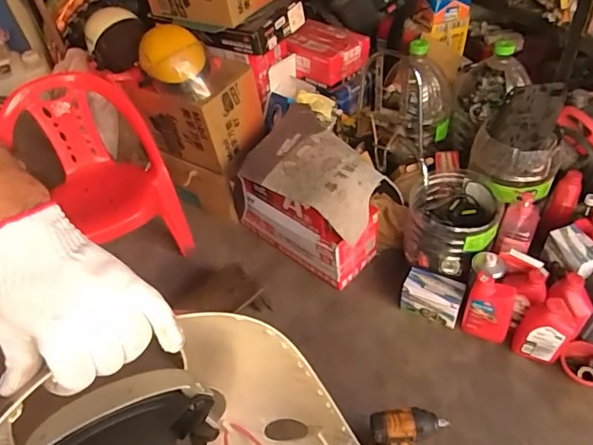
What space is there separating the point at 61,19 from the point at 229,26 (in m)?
0.912

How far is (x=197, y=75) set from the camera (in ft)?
4.770

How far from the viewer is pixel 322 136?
1581 millimetres

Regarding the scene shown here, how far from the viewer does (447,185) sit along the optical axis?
148.5cm

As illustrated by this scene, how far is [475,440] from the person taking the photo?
116.2cm

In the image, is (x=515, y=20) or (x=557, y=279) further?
(x=515, y=20)

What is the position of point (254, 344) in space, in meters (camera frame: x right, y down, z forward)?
(-0.045, 0.129, 0.502)

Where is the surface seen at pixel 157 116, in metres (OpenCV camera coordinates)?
(-0.472, -0.361, 1.605)

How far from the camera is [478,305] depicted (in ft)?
4.212

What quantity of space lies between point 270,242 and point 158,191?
415 mm

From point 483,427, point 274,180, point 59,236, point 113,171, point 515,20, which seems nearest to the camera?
point 59,236

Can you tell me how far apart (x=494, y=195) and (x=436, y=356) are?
50.5 centimetres

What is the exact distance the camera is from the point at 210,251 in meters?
1.748

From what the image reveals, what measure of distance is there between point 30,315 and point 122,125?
162.4cm

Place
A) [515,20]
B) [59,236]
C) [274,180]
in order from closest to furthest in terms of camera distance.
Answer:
[59,236] < [274,180] < [515,20]

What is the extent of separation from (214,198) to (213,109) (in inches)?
15.13

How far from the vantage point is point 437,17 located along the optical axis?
6.190 feet

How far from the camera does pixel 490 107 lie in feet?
5.389

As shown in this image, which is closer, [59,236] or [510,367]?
[59,236]

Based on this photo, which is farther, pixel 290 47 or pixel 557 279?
pixel 290 47

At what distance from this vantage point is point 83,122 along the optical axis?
1.585 metres

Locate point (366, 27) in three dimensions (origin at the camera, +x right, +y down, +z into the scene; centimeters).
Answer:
(28.0, -78.5, 190.0)

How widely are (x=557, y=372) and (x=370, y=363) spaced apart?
494 mm
